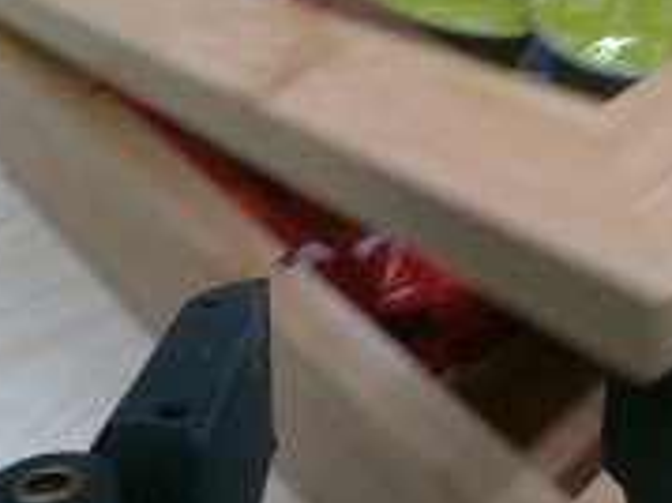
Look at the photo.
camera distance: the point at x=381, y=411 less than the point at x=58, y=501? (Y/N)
N.
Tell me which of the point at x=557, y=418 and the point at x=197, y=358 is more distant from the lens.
The point at x=557, y=418.
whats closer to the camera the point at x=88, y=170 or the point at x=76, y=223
The point at x=88, y=170.
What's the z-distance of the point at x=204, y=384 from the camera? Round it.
8 centimetres.
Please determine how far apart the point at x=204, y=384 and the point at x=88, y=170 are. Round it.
13 centimetres.
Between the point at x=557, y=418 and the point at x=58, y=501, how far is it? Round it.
17 centimetres.
